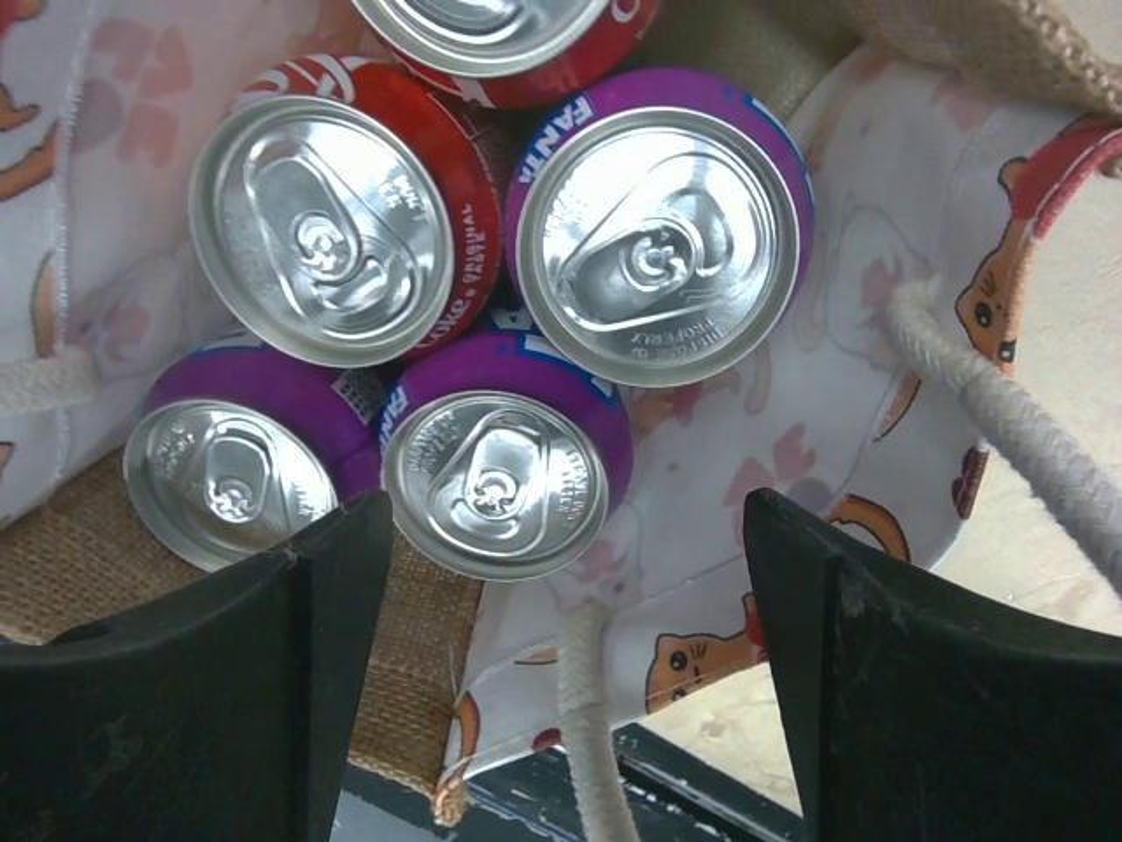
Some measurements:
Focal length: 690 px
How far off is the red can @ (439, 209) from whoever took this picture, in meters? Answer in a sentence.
In camera coordinates, the red can @ (439, 209) has a depth of 0.132 m.

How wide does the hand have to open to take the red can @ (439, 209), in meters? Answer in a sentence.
Measured across, the red can @ (439, 209) comes to 0.060 m.

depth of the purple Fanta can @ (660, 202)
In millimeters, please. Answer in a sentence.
The camera is separated from the purple Fanta can @ (660, 202) by 128 mm.

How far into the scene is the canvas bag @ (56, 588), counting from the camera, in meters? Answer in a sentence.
The distance from the camera to the canvas bag @ (56, 588) is 0.155 m.

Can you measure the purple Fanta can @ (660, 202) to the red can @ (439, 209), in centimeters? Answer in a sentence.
As the crow flies, the purple Fanta can @ (660, 202) to the red can @ (439, 209) is 4.2 cm.

